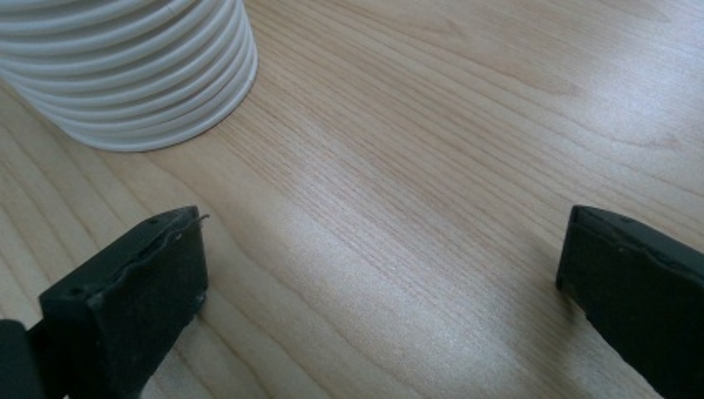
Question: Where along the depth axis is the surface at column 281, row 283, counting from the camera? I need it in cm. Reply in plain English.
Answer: Its depth is about 9.6 centimeters.

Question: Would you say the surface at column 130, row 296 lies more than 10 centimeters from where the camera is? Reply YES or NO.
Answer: NO

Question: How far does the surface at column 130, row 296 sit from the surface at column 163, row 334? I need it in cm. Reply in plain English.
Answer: It's about 1.4 centimeters.

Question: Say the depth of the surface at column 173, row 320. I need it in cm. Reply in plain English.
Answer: Approximately 7.2 centimeters.

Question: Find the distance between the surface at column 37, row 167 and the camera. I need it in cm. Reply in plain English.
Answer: It's 11.2 centimeters away.

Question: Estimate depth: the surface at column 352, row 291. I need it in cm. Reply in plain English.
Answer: I'd estimate 9.5 centimeters.

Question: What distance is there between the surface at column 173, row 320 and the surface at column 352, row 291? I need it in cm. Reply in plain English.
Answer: 4.3 centimeters or so.

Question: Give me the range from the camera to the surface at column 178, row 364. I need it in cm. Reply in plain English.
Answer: The depth is 8.7 centimeters.

